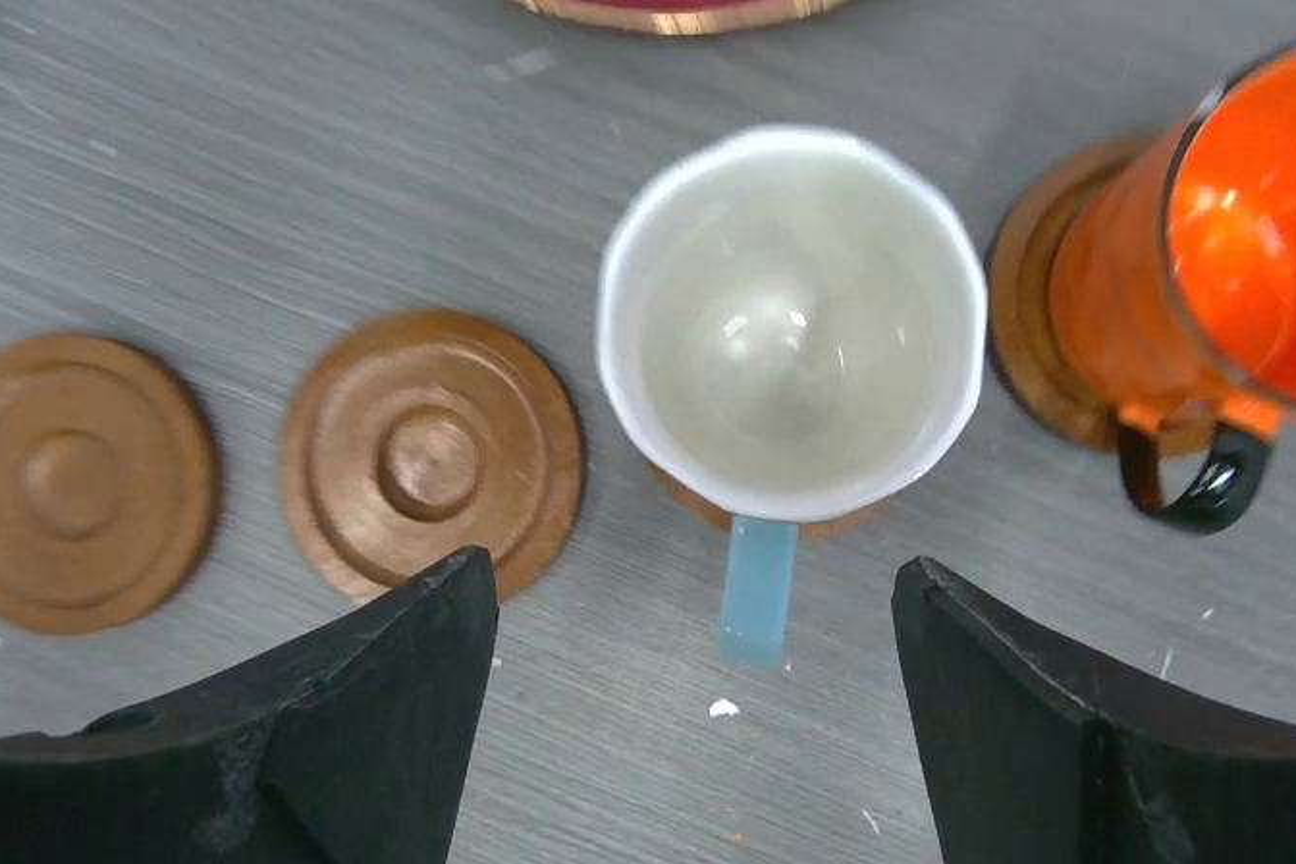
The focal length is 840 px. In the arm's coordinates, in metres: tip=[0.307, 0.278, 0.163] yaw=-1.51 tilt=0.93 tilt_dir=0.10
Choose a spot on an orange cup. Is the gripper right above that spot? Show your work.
Orange cup: at (1289, 274)
Where the gripper would land: (722, 547)
Offset right in the image ≈ 0.185 m
Offset up in the image ≈ 0.088 m
Image right, in the arm's axes = (cos(yaw), sin(yaw)) = (cos(-1.51), sin(-1.51)) = (0.061, -0.998)
Image up, in the arm's axes = (-sin(yaw), cos(yaw)) = (0.998, 0.061)
Move = offset right * image right + offset up * image up = 0.185 * (0.061, -0.998) + 0.088 * (0.998, 0.061) = (0.099, -0.179) m
Target = tip + move = (0.307, 0.278) + (0.099, -0.179) = (0.406, 0.099) m
Length of the move = sqrt(0.099^2 + (-0.179)^2) = 0.205 m
Lined up (within 0.02 m)? 0.205 >= 0.02, so no
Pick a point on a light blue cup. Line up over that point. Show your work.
Light blue cup: at (789, 332)
Where the gripper would land: (722, 547)
Offset right in the image ≈ 0.019 m
Offset up in the image ≈ 0.053 m
Image right, in the arm's axes = (cos(yaw), sin(yaw)) = (cos(-1.51), sin(-1.51)) = (0.061, -0.998)
Image up, in the arm's axes = (-sin(yaw), cos(yaw)) = (0.998, 0.061)
Move = offset right * image right + offset up * image up = 0.019 * (0.061, -0.998) + 0.053 * (0.998, 0.061) = (0.054, -0.016) m
Target = tip + move = (0.307, 0.278) + (0.054, -0.016) = (0.361, 0.262) m
Length of the move = sqrt(0.054^2 + (-0.016)^2) = 0.056 m
Lined up before moving (within 0.02 m)? 0.056 >= 0.02, so no
